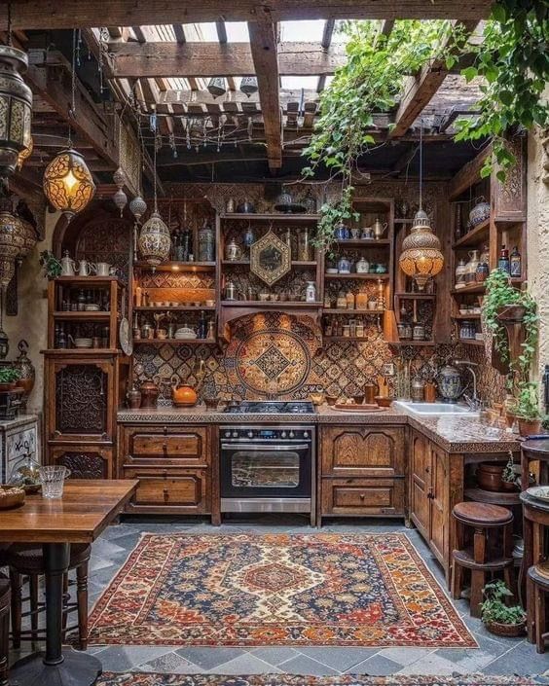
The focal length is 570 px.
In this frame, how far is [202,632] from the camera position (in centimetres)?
316

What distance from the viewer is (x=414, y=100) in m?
3.66

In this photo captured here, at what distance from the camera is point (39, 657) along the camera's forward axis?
9.05 ft

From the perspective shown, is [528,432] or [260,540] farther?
[260,540]

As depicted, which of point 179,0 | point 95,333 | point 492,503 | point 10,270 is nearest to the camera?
point 179,0

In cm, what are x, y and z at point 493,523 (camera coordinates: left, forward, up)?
(-128, 331, -105)

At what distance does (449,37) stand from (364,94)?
2.85 ft

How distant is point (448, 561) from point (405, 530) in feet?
3.94

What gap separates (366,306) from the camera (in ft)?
18.6

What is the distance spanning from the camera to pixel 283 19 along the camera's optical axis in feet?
7.85

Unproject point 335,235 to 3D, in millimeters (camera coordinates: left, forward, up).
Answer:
(-596, 5539, 1049)

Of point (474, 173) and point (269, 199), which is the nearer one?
point (474, 173)

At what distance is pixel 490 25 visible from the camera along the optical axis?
2.95m

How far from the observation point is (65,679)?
2566 millimetres

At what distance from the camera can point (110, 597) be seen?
3576 mm

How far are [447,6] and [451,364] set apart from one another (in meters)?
3.91

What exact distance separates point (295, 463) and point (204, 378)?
1410 millimetres

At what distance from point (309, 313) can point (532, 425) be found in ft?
7.97

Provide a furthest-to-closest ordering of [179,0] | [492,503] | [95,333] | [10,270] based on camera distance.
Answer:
[95,333] → [10,270] → [492,503] → [179,0]

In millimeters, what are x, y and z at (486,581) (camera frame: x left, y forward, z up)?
(-1306, 3486, -1471)

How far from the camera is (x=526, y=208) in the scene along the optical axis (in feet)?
13.3

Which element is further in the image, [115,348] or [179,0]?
[115,348]

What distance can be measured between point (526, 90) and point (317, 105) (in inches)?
76.7
